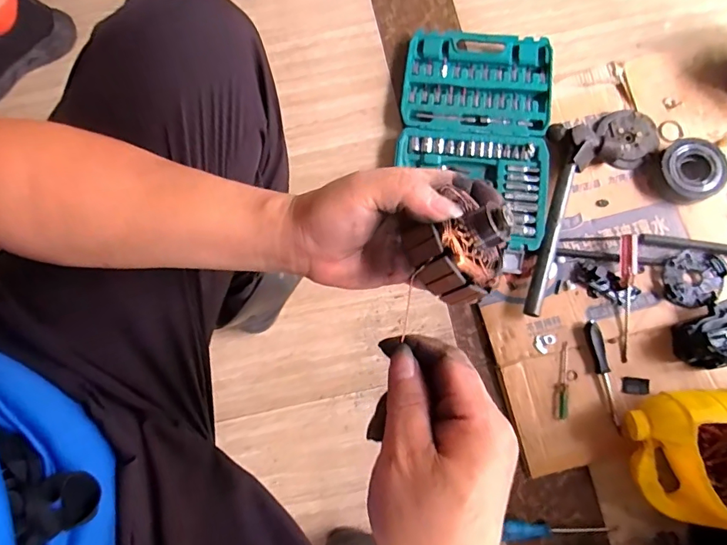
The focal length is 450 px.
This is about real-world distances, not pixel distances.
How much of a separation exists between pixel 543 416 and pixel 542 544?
18.6 centimetres

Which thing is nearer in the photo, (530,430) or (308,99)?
(530,430)

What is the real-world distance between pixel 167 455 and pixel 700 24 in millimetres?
1110

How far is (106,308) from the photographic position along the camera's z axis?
1.322 feet

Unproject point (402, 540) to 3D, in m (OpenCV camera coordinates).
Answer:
(0.017, 0.118, 0.200)

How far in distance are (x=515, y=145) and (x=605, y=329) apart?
1.093 feet

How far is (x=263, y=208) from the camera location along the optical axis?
29.4 centimetres

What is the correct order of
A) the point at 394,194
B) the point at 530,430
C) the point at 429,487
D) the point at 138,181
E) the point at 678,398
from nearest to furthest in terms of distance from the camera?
1. the point at 429,487
2. the point at 394,194
3. the point at 138,181
4. the point at 678,398
5. the point at 530,430

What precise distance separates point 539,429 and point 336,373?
12.85 inches

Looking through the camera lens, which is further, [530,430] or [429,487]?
[530,430]

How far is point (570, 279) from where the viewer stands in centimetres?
74.2

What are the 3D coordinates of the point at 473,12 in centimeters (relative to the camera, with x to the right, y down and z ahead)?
(21.4, -50.4, 88.1)

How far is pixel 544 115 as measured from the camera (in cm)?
78.2

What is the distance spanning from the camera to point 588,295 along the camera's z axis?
28.98 inches

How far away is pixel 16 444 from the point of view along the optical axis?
0.319 meters

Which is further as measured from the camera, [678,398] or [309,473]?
[309,473]

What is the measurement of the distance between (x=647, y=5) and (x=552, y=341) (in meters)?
0.687

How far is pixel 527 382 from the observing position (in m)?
0.710

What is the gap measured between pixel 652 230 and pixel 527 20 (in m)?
0.457

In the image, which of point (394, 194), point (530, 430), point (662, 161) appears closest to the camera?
point (394, 194)

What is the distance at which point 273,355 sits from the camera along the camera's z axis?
29.65 inches

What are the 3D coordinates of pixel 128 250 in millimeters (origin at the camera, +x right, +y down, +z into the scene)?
(-160, -15, 309)

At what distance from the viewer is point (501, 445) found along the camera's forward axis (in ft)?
0.681
